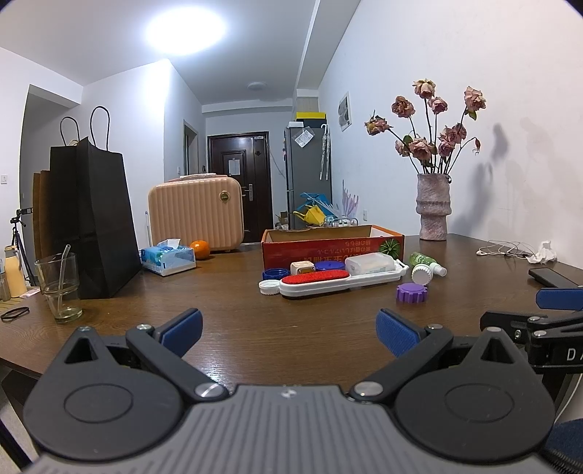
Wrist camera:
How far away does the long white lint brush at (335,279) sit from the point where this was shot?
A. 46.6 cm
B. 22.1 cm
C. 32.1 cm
A.
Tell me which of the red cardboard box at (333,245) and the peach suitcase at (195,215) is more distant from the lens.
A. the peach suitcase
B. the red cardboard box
A.
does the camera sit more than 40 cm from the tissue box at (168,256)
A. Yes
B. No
A.
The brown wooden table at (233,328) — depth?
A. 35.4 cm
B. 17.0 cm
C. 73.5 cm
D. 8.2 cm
A.
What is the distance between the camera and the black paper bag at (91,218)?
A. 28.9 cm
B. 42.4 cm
B.
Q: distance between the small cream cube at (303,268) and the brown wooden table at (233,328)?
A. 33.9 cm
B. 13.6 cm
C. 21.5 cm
C.
